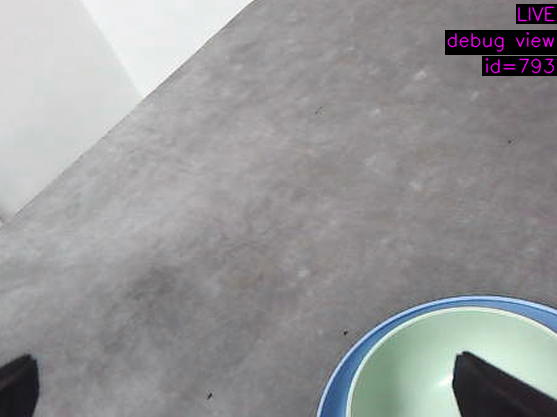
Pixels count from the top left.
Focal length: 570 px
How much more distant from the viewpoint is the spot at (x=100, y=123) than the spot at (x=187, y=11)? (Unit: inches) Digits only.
9.0
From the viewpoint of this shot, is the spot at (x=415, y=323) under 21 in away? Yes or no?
yes
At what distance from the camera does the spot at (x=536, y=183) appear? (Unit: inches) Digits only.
19.4
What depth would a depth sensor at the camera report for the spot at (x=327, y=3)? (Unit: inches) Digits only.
35.2
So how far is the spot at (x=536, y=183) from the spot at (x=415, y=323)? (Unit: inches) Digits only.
7.7
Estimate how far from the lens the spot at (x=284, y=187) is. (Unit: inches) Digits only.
24.2
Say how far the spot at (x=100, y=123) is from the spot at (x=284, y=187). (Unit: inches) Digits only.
36.8
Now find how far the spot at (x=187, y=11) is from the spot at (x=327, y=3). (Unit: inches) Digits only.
15.7
